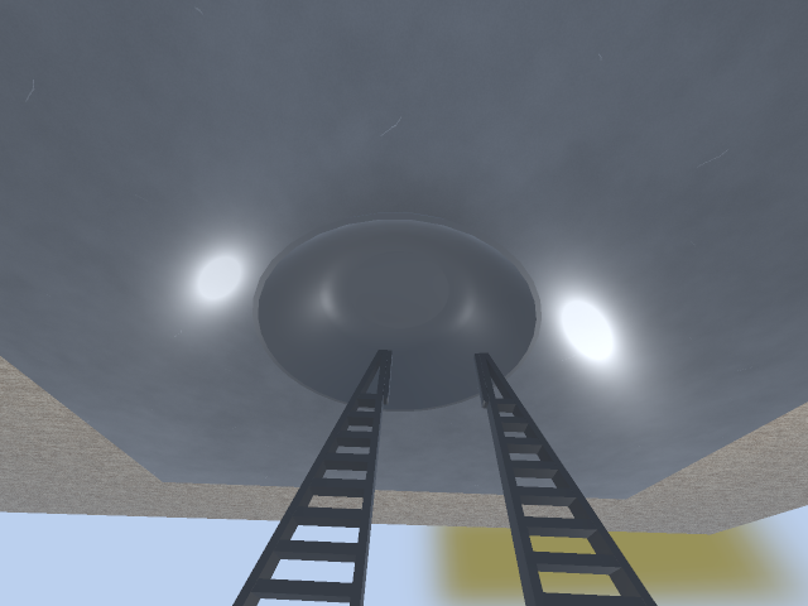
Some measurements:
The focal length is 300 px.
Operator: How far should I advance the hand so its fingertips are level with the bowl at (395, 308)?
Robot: 96 mm
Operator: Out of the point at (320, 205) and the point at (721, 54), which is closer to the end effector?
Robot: the point at (320, 205)
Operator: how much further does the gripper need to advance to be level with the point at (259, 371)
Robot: 103 mm
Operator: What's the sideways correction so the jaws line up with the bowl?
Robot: 22 mm to the left
